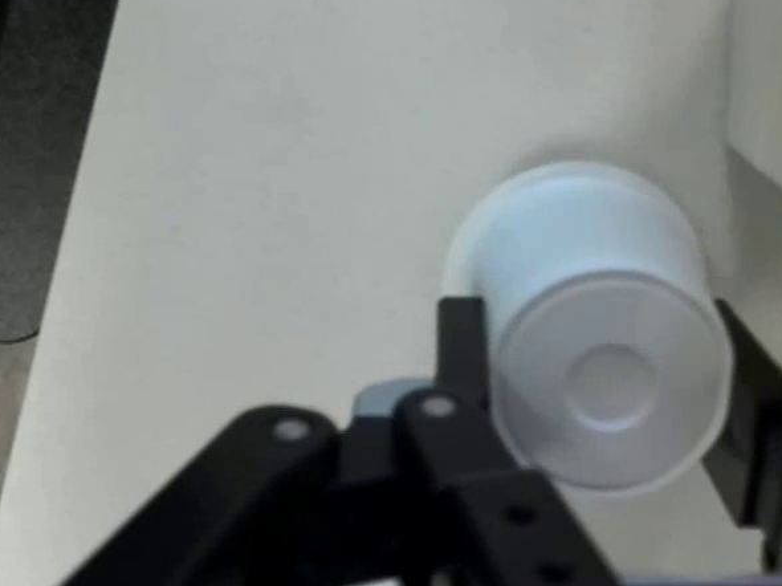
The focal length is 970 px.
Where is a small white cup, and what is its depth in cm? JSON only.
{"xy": [579, 259], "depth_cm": 14.5}
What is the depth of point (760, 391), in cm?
13.6
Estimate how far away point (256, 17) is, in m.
0.19
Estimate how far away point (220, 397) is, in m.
0.21
